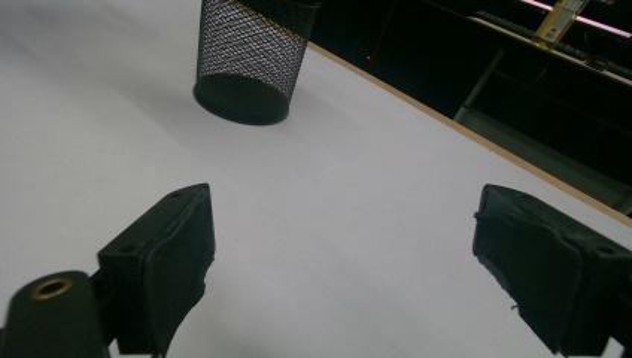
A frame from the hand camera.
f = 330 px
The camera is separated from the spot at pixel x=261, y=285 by 0.15 meters.
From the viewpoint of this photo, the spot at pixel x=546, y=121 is 1.49 meters away.
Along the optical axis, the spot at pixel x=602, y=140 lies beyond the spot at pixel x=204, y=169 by 1.17 meters.
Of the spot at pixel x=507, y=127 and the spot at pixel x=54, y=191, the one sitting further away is the spot at pixel x=507, y=127.
